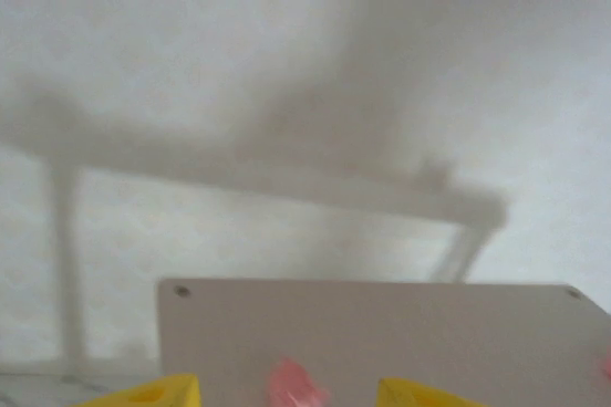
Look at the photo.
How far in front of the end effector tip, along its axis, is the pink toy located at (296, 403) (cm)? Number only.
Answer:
11.9
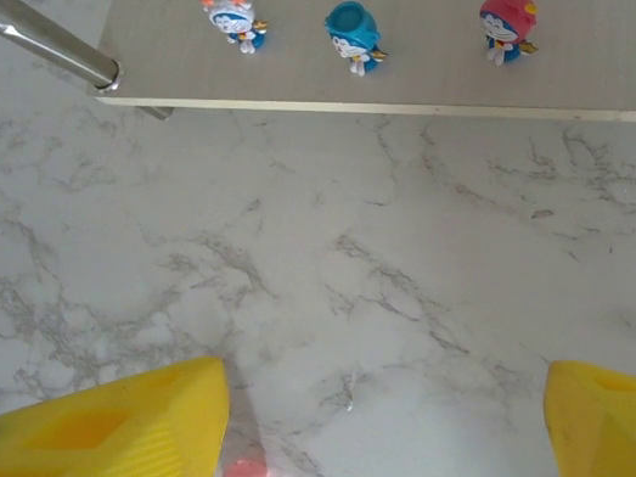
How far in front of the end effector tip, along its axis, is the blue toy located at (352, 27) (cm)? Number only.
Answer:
22.2
